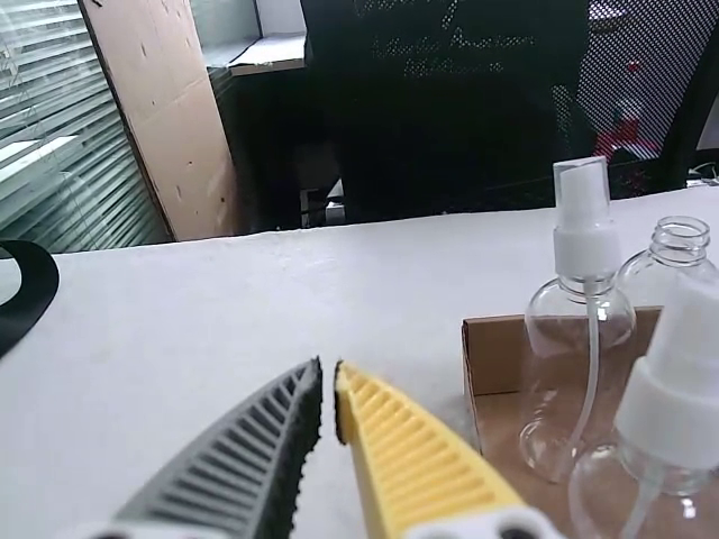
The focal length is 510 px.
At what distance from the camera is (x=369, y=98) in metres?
0.59

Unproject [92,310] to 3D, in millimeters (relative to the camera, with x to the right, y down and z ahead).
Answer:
(-216, 38, 430)

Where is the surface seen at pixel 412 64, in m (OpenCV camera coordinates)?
(0.069, -0.222, 0.564)

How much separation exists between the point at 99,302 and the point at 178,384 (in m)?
0.14

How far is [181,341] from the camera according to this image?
38.6 cm

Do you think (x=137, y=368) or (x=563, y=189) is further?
(x=137, y=368)

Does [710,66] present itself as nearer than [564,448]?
No

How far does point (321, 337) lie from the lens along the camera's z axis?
0.37m

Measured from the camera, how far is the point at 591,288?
18.3cm

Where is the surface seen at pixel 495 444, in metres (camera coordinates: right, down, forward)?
(0.077, 0.094, 0.270)

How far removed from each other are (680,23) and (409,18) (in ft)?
1.00

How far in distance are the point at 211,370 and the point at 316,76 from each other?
14.48 inches

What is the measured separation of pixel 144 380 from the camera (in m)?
0.35

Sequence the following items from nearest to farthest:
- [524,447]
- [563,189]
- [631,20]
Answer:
[563,189] < [524,447] < [631,20]

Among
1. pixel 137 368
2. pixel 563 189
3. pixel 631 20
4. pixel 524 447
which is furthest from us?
pixel 631 20

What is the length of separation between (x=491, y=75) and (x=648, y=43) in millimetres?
185

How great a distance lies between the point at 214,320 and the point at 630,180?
0.56 meters

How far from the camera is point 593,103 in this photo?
0.62 metres

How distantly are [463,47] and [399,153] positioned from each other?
0.456ft

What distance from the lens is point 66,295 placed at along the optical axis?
450mm

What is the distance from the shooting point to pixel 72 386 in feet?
1.17

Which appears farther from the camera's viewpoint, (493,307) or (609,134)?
(609,134)

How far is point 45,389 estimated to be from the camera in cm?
35.6
